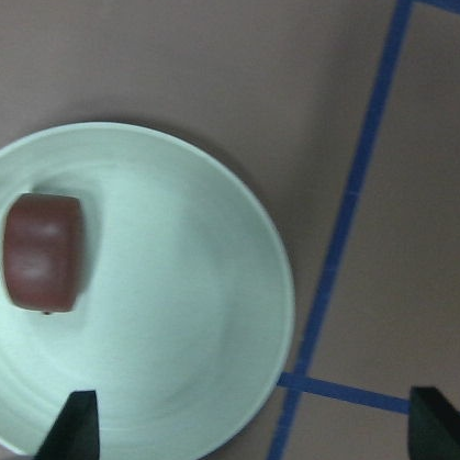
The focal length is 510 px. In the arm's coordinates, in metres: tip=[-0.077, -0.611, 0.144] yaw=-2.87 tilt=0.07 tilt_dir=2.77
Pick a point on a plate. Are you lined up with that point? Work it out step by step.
Plate: pixel (177, 331)
Spot straight below the gripper: (218, 281)
Error right in the picture ≈ -0.024 m
Error up in the picture ≈ -0.031 m
Picture right, in the arm's axes = (cos(yaw), sin(yaw)) = (cos(-2.87), sin(-2.87)) = (-0.963, -0.268)
Picture up, in the arm's axes = (-sin(yaw), cos(yaw)) = (0.268, -0.963)
Move = error right * picture right + error up * picture up = -0.024 * (-0.963, -0.268) + (-0.031) * (0.268, -0.963) = (0.015, 0.036) m
Target = tip + move = (-0.077, -0.611) + (0.015, 0.036) = (-0.062, -0.575) m
Distance to move = sqrt(0.015^2 + 0.036^2) = 0.039 m
Lined up (within 0.02 m)? 0.039 >= 0.02, so no
